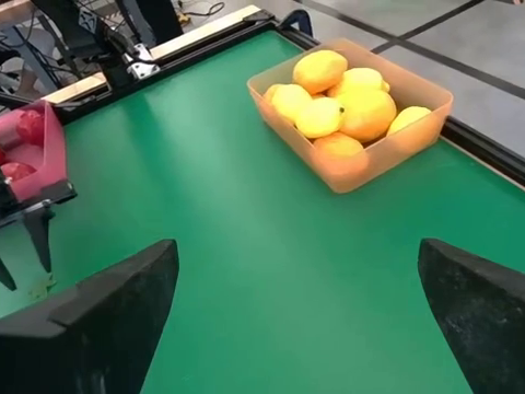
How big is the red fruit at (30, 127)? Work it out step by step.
Physical size ≈ 6.5 cm
Edge pixels: (30, 109), (30, 143)
Size in pixels = 143 − 109 = 34 px
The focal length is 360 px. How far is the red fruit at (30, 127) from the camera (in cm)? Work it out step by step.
Depth = focal length × physical size ÷ size in pixels = 360 × 6.5 ÷ 34 = 68.8 cm
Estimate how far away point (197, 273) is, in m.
0.431
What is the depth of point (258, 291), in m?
0.395
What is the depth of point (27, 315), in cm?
6.3
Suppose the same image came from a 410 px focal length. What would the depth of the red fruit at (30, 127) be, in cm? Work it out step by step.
Depth = focal length × physical size ÷ size in pixels = 410 × 6.5 ÷ 34 = 78.4 cm
